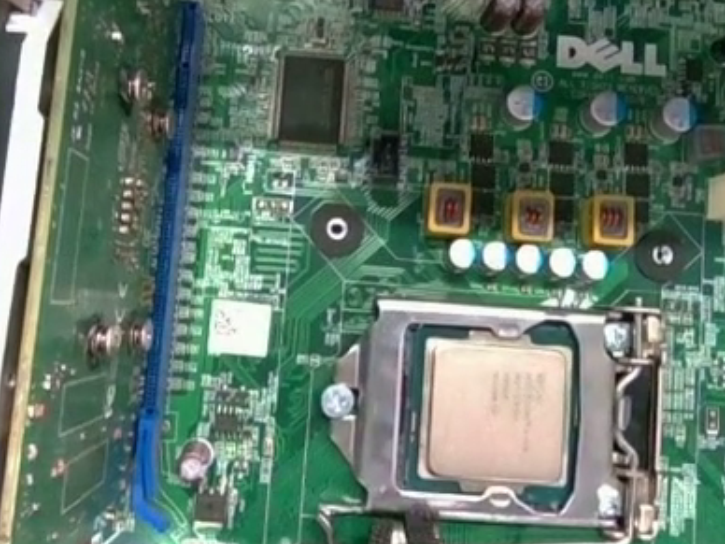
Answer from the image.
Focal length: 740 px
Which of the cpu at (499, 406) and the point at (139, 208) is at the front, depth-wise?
I'd say the point at (139, 208).
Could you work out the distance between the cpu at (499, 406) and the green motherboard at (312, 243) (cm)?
Looks like 5.4 cm.
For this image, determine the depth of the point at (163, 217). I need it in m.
0.153 m from the camera.
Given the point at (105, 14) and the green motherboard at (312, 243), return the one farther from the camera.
The green motherboard at (312, 243) is the more distant one.
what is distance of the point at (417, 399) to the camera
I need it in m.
The camera is 0.162 m from the point at (417, 399).
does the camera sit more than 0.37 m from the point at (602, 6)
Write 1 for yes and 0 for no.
0
